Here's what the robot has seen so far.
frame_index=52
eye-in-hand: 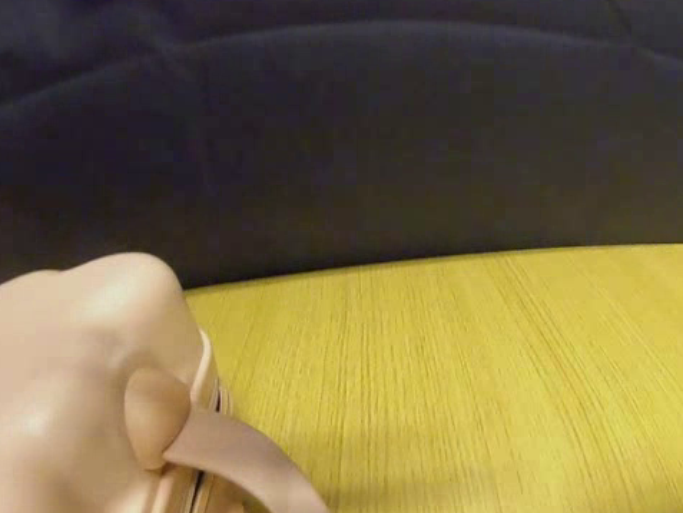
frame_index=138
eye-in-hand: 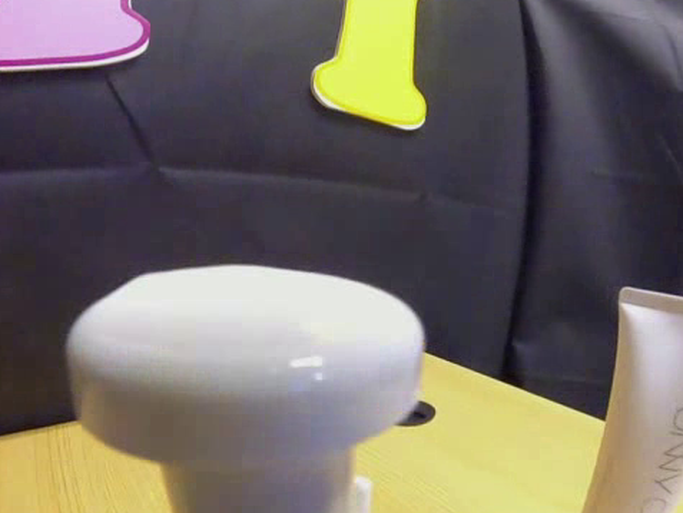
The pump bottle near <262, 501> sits 2.0 inches from the camera.
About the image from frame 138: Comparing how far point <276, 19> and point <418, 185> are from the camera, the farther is point <418, 185>.
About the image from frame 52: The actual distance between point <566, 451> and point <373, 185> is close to 10.9 inches.
